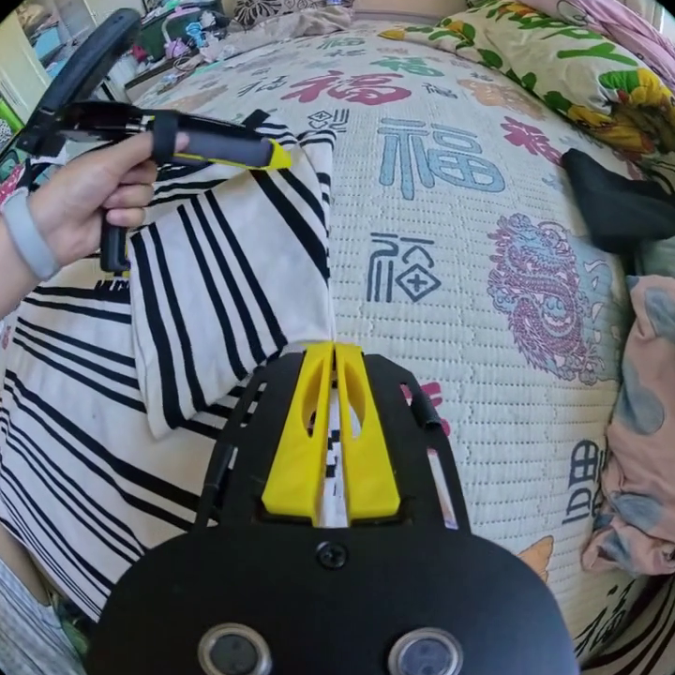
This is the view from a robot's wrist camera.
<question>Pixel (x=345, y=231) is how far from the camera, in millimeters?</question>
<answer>~209 millimeters.</answer>
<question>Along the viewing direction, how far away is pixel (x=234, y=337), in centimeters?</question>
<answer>~18.3 centimeters.</answer>
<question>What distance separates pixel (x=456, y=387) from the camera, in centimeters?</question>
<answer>~16.2 centimeters.</answer>
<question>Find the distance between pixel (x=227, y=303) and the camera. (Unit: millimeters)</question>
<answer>~193 millimeters.</answer>
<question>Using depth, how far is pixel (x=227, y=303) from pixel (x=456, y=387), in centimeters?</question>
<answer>~17.7 centimeters.</answer>
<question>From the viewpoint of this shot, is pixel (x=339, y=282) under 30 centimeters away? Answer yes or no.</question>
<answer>Yes.</answer>
